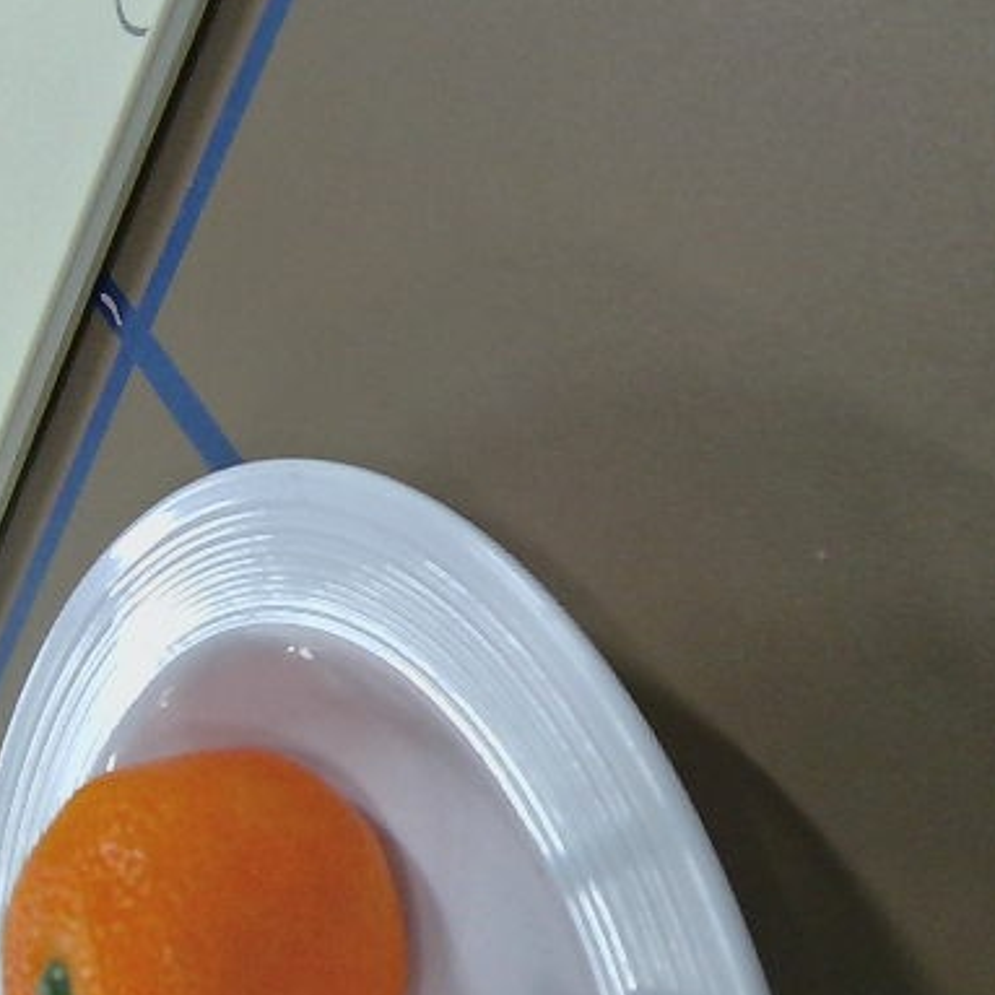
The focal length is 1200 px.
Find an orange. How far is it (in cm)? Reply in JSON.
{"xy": [206, 918], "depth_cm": 17.7}
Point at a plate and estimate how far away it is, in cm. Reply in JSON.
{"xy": [310, 611], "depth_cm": 20.4}
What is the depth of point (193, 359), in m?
0.297
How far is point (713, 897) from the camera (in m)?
0.140
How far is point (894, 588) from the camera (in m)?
0.165
